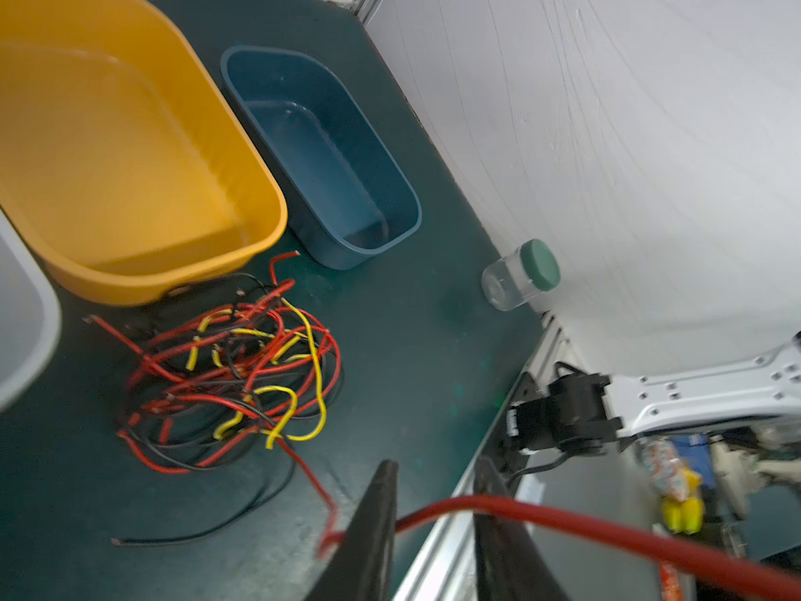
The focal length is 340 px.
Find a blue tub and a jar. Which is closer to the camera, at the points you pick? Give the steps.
Blue tub: pixel (351, 197), depth ≈ 45.7 cm
Jar: pixel (524, 274), depth ≈ 53.2 cm
Compare the depths: 45.7 < 53.2
Closer: blue tub
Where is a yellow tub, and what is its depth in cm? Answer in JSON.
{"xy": [104, 140], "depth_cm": 28.3}
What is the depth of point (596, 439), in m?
0.389
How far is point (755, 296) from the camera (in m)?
0.551
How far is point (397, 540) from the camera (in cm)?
32.3
